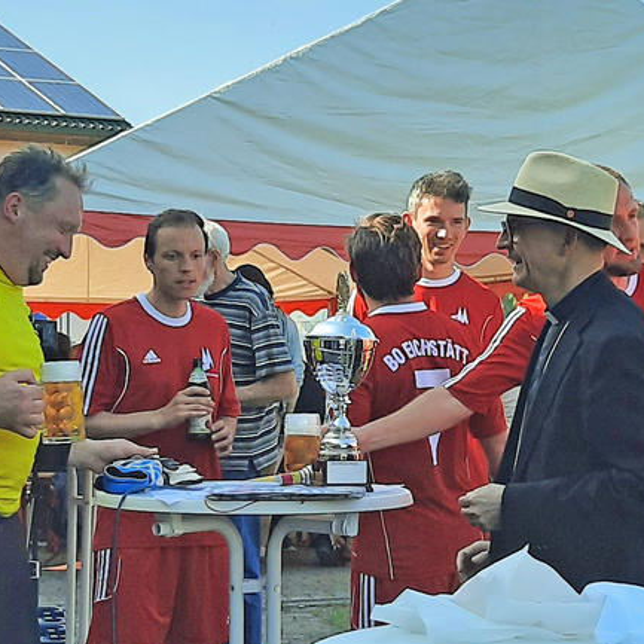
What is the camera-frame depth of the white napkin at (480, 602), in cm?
186.3
